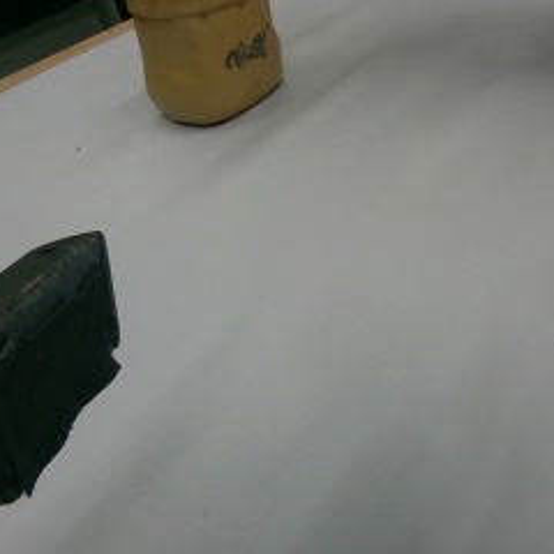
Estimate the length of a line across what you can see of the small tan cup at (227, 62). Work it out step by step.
Real size ≈ 7.9 cm
Edges: (144, 62), (280, 62)
Size in the image = 280 − 144 = 136 px
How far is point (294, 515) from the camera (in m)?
0.13
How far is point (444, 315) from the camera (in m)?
0.17
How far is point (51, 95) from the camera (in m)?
0.37
